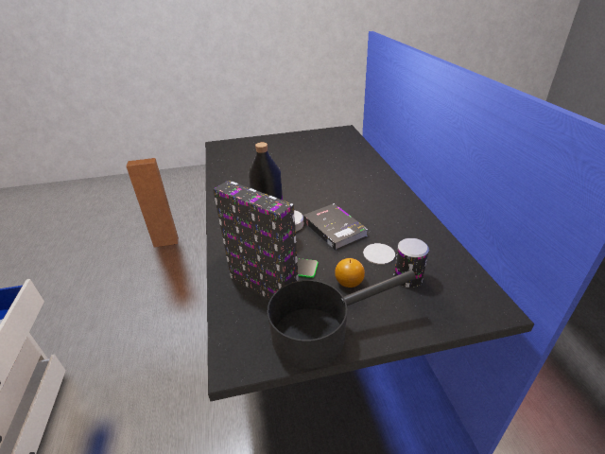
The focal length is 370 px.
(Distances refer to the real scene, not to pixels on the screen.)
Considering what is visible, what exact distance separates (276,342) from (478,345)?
2.494 ft

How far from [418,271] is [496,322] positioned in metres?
0.205

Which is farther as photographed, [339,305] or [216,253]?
[216,253]

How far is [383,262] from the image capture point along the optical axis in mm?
1041

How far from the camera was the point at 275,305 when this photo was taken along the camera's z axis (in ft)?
2.775

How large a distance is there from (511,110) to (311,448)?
4.085ft

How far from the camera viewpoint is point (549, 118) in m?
0.805

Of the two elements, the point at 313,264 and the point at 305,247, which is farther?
the point at 305,247

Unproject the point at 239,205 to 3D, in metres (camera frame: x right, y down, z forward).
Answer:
(-0.137, -0.046, 0.817)

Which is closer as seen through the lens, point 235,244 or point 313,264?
point 235,244

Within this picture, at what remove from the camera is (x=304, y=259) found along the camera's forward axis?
3.467ft

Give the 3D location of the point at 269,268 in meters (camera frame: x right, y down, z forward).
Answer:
(-0.076, 0.095, 0.868)

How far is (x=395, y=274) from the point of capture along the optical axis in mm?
973

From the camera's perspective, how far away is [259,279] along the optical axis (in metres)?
0.922

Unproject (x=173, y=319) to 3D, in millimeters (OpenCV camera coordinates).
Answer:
(-633, 452, 1837)

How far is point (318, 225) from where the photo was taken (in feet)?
3.797

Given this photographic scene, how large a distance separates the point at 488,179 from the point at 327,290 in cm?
56.0

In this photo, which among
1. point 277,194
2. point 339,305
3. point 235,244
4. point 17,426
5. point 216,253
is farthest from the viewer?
point 17,426

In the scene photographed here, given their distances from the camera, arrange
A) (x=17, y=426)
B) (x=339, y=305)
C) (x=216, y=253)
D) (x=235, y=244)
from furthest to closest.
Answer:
(x=17, y=426)
(x=216, y=253)
(x=235, y=244)
(x=339, y=305)

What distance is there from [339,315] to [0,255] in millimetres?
2412

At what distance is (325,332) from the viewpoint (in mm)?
854

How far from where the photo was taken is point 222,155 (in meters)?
1.662

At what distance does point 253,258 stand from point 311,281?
0.485 ft
